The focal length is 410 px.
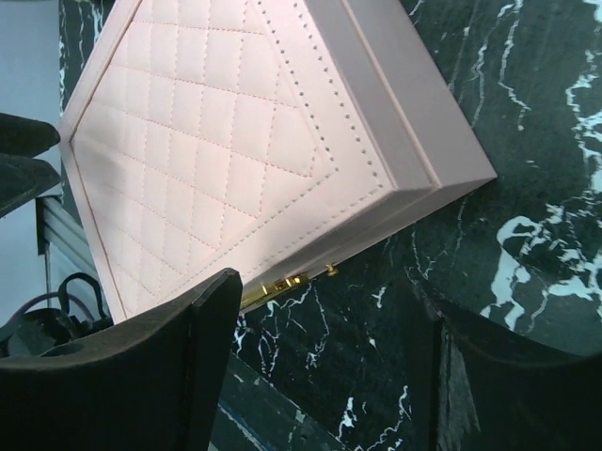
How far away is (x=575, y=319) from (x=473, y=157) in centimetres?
9.7

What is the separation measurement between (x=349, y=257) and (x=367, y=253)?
1.3 centimetres

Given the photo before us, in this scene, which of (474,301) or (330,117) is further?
(474,301)

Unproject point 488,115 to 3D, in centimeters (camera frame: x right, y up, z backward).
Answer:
(9.9, 5.8, -20.6)

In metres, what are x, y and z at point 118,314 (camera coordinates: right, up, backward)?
(-0.117, -0.058, -0.274)

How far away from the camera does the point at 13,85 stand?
56.1 cm

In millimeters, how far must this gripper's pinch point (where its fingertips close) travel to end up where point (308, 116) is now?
59

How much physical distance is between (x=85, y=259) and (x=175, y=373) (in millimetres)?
555

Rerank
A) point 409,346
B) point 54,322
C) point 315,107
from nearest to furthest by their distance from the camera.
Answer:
point 409,346 → point 315,107 → point 54,322

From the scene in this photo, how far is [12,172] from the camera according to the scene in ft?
0.659

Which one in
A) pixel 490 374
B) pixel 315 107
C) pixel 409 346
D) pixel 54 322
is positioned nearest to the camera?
pixel 490 374

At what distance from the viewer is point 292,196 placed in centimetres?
15.8

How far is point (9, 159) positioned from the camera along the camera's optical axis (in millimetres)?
200

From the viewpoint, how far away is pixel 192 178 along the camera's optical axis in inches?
8.01

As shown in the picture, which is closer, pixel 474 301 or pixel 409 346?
pixel 409 346

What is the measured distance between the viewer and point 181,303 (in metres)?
0.109

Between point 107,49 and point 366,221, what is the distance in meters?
0.187

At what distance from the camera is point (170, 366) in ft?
0.294

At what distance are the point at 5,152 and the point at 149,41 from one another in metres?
0.126

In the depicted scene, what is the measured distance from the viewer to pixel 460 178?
0.169m

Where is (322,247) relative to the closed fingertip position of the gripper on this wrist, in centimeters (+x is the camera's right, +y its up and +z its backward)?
(0.4, 1.0, -2.4)

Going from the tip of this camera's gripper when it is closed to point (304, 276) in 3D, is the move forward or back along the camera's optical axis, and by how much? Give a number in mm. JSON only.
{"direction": "forward", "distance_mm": 73}

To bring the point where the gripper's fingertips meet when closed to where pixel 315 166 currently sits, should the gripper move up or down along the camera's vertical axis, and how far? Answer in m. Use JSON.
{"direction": "up", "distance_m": 0.041}

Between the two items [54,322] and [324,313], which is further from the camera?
[54,322]

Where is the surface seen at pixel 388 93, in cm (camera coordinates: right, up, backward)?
(3.4, 5.2, -15.9)

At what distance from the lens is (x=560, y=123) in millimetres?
185

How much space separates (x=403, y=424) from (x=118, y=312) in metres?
0.204
